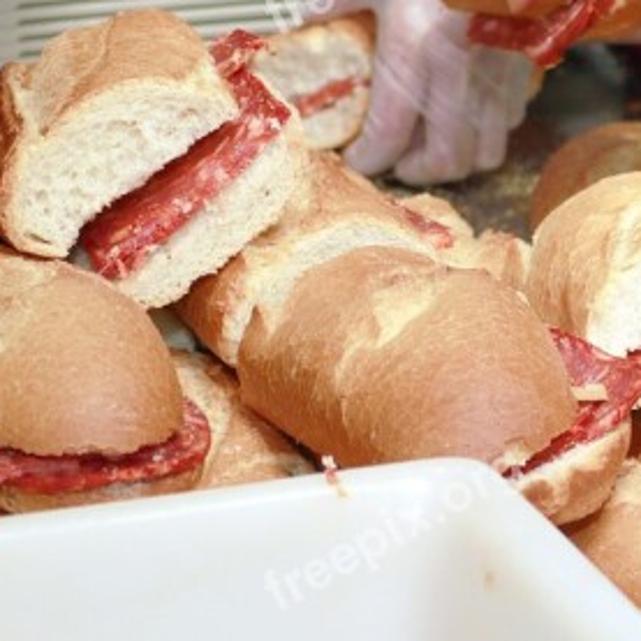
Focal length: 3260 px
Can you tell how far the latex glove @ [426, 68] is from the camera? Tell me briefly.
134.3 cm, roughly.
Can you tell how far the sandwich @ [440, 378] is from the camera? Tell me briefly.
103.1 cm, roughly.
Can you tell how far the point at [89, 93] is from the camera? Tell me briefly.
112.0 cm, roughly.
